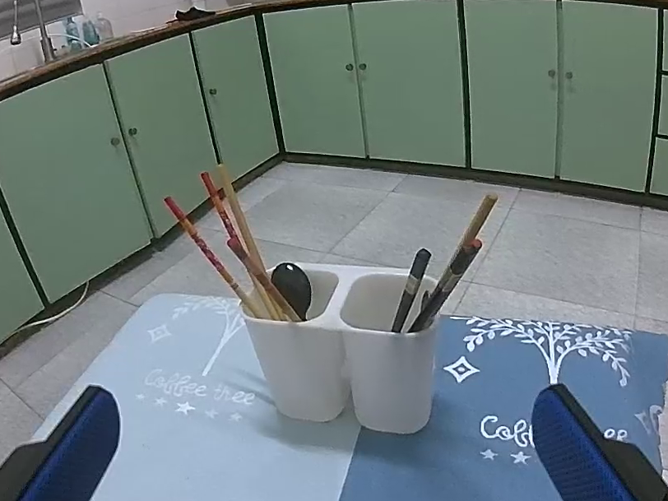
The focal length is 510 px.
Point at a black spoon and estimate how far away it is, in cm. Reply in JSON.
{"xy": [290, 280], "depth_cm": 42.4}
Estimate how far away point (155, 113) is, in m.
1.712
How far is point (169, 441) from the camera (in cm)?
42.6
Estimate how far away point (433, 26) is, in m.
1.729
